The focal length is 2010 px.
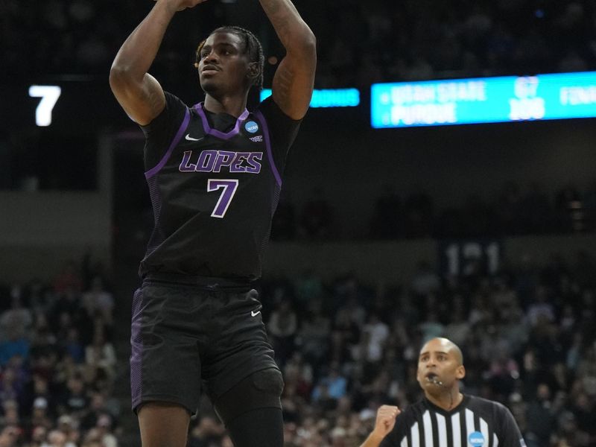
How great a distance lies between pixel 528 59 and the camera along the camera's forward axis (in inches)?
1193

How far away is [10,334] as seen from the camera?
98.7 feet

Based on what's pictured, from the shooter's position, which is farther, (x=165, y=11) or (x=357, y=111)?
(x=357, y=111)

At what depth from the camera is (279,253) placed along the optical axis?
36.6m

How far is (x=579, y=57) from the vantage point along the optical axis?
30.0m

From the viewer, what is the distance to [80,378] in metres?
28.0

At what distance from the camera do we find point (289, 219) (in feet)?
122

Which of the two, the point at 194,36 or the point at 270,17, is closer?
the point at 270,17

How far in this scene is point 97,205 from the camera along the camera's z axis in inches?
1448

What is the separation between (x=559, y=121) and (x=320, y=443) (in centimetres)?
838

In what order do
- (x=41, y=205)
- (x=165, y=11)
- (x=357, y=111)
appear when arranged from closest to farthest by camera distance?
(x=165, y=11) < (x=357, y=111) < (x=41, y=205)

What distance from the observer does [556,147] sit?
38.0m

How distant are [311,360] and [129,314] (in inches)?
247

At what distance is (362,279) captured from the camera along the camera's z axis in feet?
118

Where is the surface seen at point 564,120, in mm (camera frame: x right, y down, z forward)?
(3885, -1505, 29375)

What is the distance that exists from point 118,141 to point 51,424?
1390cm

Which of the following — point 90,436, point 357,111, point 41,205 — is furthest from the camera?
point 41,205

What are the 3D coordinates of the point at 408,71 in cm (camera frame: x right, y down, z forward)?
(167, -230, 3048)

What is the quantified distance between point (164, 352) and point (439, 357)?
5158 mm

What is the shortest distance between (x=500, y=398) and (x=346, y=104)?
6014 mm

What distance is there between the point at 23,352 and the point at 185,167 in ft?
75.2

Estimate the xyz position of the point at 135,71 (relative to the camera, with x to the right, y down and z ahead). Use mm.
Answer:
(-534, -500, 6605)
